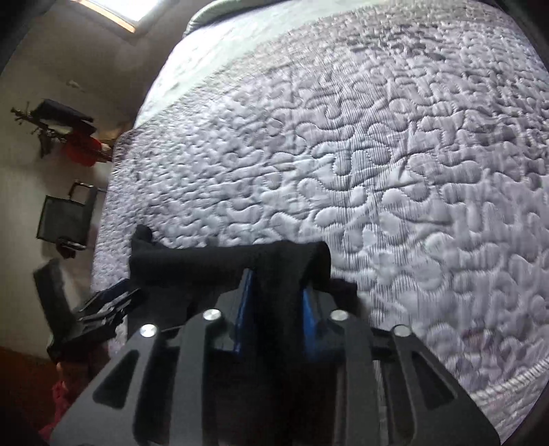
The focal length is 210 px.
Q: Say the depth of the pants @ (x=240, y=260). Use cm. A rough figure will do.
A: It's roughly 14 cm from the lens.
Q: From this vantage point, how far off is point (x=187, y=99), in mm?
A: Somewhere near 445 mm.
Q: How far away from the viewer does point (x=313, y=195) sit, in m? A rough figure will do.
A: Roughly 0.18 m from the viewpoint.
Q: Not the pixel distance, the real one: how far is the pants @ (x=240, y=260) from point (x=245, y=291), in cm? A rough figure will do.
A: About 4 cm, straight-line.
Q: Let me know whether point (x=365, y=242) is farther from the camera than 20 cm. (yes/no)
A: No.
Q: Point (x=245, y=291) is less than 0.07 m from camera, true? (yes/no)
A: No.
